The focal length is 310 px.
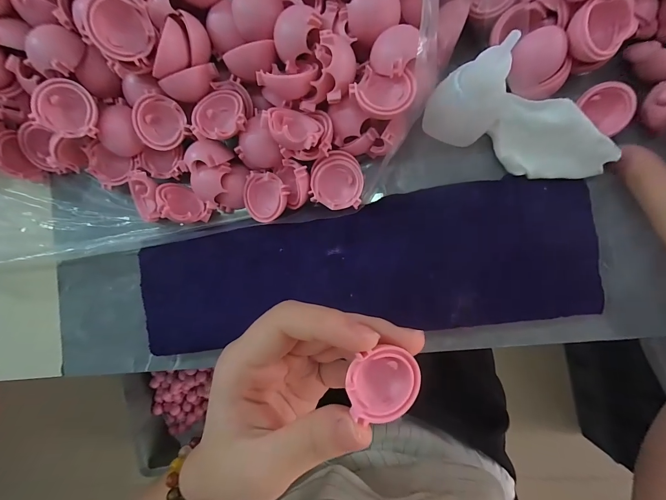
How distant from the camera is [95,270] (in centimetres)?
21.0

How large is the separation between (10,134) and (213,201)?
0.445 feet

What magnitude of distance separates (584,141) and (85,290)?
12.62 inches

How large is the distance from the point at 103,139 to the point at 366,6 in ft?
0.541

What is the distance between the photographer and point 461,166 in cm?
19.4

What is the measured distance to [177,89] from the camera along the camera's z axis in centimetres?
17.1

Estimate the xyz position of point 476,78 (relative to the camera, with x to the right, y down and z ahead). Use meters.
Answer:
(0.064, -0.077, 0.139)

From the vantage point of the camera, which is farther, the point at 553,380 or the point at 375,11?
the point at 553,380

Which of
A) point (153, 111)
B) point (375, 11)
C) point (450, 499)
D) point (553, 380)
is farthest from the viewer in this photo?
point (553, 380)

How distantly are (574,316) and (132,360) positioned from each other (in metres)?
0.282

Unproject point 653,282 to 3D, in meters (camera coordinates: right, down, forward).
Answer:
(0.188, 0.019, 0.183)

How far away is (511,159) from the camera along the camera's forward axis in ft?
0.598

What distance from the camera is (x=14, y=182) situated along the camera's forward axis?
0.705 feet

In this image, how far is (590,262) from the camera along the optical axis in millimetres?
185

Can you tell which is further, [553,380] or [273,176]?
[553,380]

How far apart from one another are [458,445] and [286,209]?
0.307m

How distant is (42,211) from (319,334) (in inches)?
8.86

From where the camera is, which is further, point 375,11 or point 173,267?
point 173,267

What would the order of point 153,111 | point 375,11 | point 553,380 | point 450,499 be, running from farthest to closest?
point 553,380
point 450,499
point 153,111
point 375,11

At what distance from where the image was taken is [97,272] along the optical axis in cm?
20.9

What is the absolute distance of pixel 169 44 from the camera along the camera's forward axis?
0.159 metres

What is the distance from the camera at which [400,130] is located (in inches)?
6.89

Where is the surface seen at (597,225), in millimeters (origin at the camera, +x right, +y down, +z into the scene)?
(157, -15, 185)
